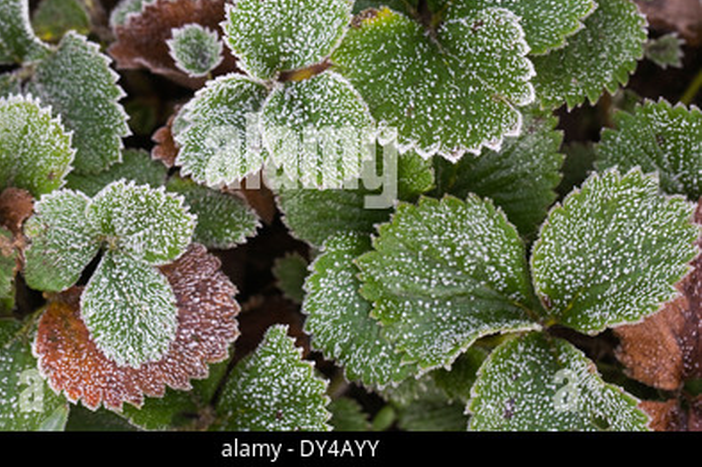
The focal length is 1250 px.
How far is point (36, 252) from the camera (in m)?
0.317
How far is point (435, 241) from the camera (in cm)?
31.8
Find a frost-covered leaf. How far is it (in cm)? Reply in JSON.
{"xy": [440, 79], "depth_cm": 31.0}
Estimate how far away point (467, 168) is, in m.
0.337
